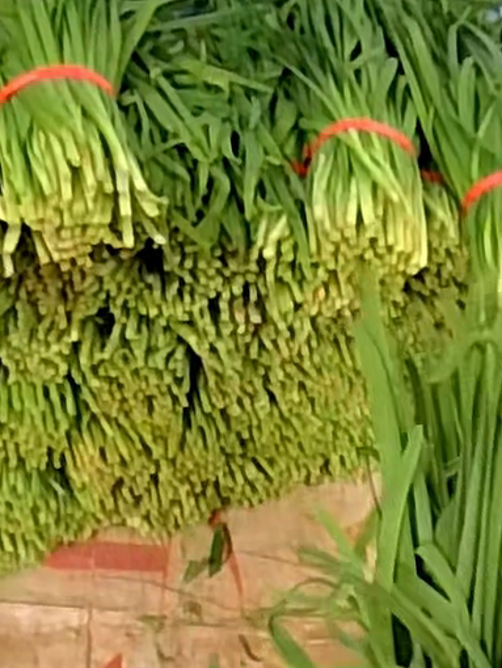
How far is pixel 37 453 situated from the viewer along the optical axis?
784 millimetres

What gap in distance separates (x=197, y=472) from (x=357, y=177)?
0.322 meters

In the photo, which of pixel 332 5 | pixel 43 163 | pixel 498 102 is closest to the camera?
pixel 43 163

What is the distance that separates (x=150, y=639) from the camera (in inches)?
32.18

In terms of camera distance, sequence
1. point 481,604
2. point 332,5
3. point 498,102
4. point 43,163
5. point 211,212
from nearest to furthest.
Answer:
point 481,604 → point 43,163 → point 211,212 → point 498,102 → point 332,5

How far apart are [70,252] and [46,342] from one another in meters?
0.171

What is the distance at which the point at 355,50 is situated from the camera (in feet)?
2.622

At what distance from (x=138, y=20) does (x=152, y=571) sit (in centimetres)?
50.5

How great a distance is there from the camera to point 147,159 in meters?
0.670

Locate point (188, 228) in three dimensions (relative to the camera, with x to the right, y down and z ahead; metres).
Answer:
(-0.049, -0.081, 0.693)

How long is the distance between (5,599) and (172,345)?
31.3 cm

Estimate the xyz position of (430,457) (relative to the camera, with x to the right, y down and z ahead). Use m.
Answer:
(0.085, 0.059, 0.419)

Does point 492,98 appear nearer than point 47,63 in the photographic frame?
No

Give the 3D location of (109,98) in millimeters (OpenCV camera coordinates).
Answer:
(-100, -164, 634)

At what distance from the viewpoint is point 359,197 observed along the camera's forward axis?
0.675m

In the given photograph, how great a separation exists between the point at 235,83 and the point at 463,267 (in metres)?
0.246

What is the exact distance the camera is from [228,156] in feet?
2.279

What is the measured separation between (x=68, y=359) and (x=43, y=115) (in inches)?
9.76

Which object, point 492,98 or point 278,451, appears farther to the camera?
point 278,451

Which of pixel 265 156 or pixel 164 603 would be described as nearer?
pixel 265 156

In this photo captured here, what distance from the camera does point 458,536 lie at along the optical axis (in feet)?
1.291

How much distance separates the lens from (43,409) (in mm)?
776

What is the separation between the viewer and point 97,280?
75.3 cm
